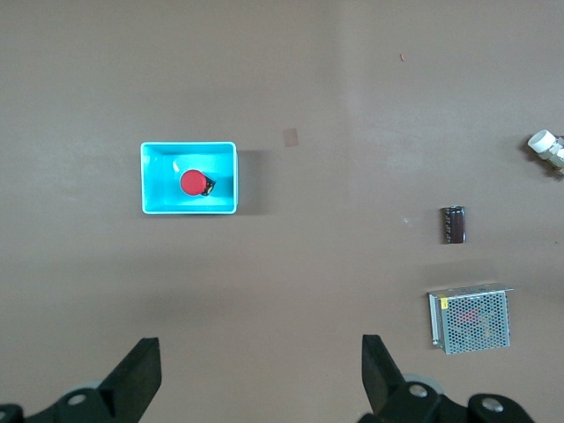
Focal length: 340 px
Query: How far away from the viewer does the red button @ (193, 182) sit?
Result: 508 mm
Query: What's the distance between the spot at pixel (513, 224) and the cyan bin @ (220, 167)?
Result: 517 mm
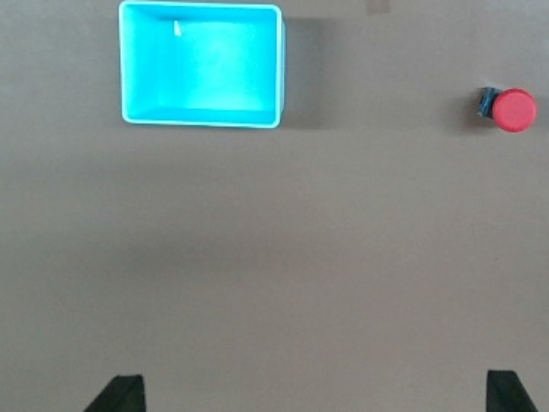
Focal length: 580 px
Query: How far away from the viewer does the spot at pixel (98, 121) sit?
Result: 621 mm
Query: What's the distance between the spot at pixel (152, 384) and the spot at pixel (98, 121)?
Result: 297 mm
